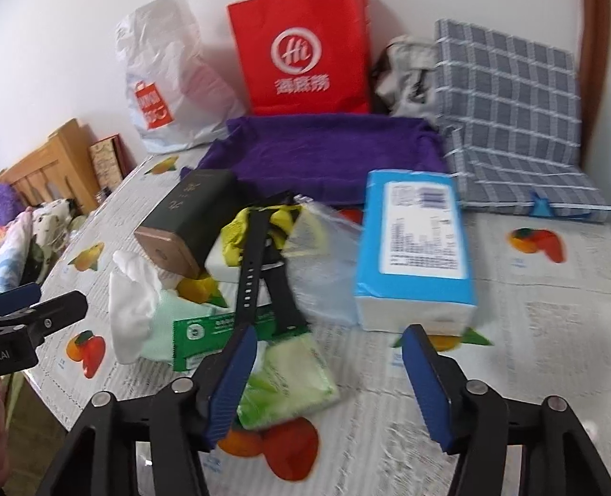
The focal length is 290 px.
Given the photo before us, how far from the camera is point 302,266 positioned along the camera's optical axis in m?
0.270

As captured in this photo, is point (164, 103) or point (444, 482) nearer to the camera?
point (444, 482)

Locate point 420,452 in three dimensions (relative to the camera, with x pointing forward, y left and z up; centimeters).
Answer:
(16.0, -8.0, -14.7)

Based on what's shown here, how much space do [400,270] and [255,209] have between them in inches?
6.15

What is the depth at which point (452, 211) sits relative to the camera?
23.7 centimetres

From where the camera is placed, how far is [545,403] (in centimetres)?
5.5

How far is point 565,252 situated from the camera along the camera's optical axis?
0.244 meters

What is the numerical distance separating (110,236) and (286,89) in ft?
1.303

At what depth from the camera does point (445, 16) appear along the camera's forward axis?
387mm

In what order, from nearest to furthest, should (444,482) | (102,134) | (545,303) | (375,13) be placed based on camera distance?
(444,482) < (545,303) < (375,13) < (102,134)

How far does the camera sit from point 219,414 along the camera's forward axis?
0.073 metres

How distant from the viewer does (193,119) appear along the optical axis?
0.490 meters

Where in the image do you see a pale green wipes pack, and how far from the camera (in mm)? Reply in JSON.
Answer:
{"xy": [286, 382], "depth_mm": 188}

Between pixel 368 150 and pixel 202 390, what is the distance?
16.77 inches

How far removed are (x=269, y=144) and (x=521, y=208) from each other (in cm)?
41.1

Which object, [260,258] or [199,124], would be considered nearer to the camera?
[260,258]

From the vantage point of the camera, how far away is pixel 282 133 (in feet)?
1.657

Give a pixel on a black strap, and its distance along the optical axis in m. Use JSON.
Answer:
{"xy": [253, 263], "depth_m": 0.256}

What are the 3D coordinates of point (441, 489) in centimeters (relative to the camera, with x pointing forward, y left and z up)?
(13.6, -9.1, -17.0)

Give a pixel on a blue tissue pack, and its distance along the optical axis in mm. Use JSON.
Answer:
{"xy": [412, 253], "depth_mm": 212}
